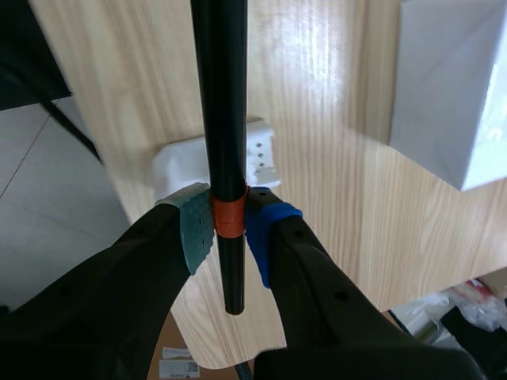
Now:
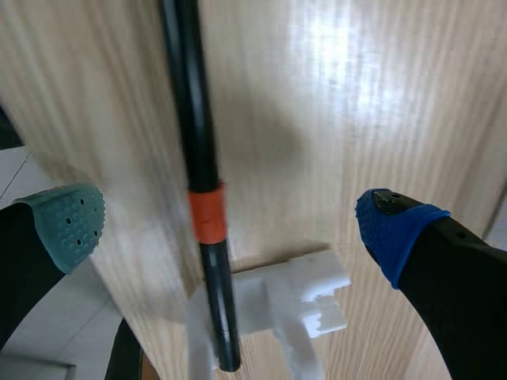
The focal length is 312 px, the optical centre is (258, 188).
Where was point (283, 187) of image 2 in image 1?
hidden
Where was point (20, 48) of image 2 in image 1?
out of view
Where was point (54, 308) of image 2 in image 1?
hidden
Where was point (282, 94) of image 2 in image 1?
out of view
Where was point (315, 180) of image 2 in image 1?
hidden
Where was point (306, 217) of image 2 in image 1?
hidden
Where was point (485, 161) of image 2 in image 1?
[372, 47]
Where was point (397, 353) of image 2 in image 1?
[348, 248]
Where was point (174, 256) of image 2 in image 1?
[144, 119]
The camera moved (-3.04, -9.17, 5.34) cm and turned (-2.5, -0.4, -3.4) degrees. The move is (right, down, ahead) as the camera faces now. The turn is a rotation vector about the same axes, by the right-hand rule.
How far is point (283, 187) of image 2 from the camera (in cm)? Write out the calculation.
Same point in image 1: hidden, so can't triangulate
Depth: about 14.2 cm
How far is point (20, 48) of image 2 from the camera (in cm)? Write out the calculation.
Same point in image 1: out of view, so can't triangulate
Depth: about 9.1 cm
